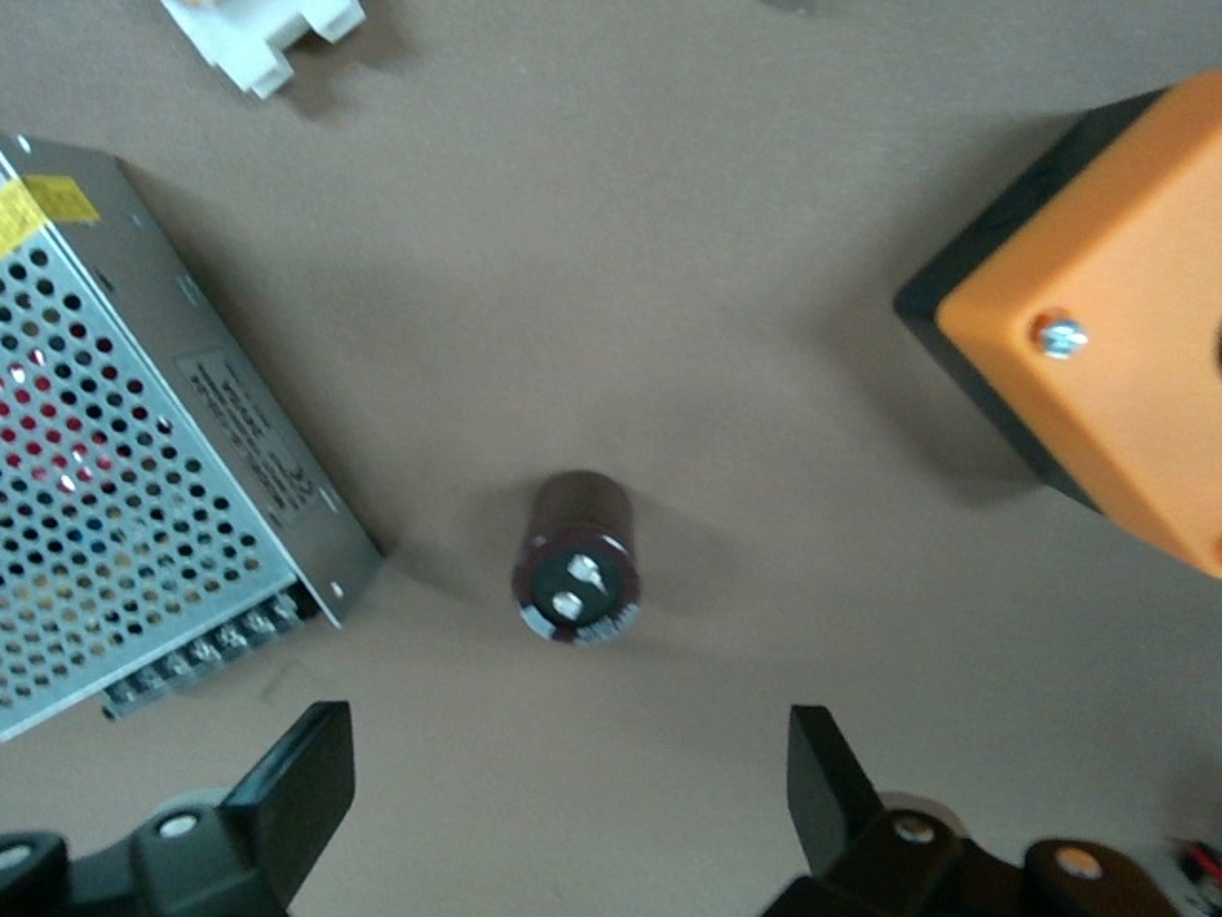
* **the small dark cylindrical capacitor at <575, 574> width, estimated (cm):** 3
* **sensor-to-small dark cylindrical capacitor at <575, 574> distance (cm):** 17
* **the metal box at <176, 524> z distance from camera (cm):** 17
